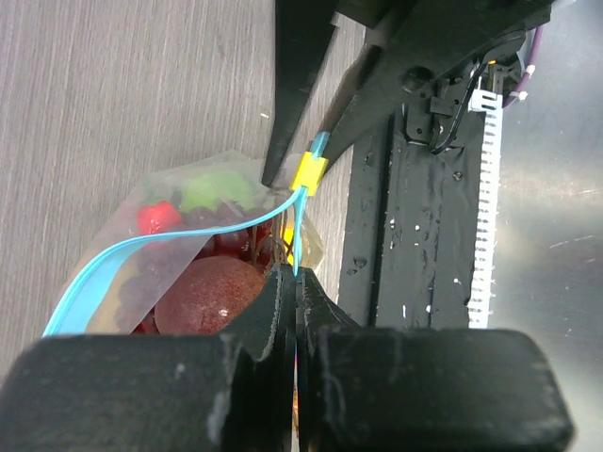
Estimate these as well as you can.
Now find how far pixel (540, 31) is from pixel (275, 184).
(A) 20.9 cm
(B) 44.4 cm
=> (B)
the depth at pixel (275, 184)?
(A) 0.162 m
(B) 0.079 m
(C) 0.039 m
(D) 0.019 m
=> (A)
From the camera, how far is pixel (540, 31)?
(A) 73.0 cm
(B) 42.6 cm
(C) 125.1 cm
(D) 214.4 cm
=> (B)
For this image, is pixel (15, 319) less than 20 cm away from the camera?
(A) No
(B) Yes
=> (A)
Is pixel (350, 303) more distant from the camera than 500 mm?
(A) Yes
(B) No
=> (B)
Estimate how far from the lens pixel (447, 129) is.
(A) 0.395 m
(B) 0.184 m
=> (A)
